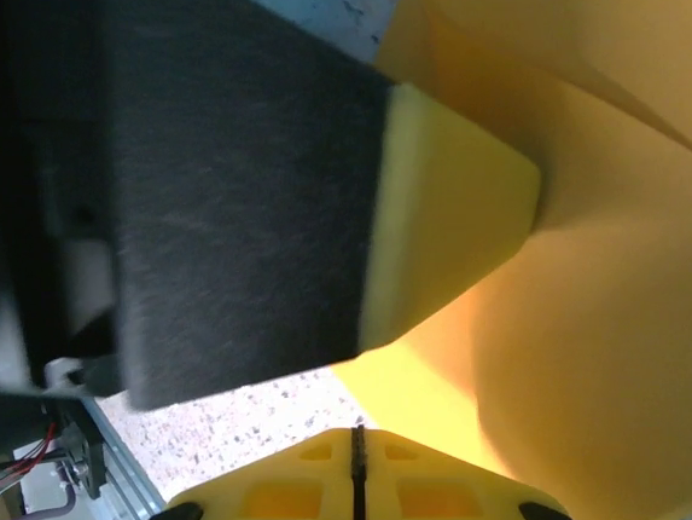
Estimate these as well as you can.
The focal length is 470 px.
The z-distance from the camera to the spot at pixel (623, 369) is 0.079 metres.
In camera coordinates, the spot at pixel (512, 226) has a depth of 0.078 metres.
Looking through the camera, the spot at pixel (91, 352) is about 0.074 metres away.
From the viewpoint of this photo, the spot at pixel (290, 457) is 0.075 metres away.
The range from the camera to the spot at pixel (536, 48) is 0.080 metres.
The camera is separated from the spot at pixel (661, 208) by 0.071 metres.
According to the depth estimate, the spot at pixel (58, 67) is 0.054 metres from the camera.
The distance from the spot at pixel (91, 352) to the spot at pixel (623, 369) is 0.088 metres.
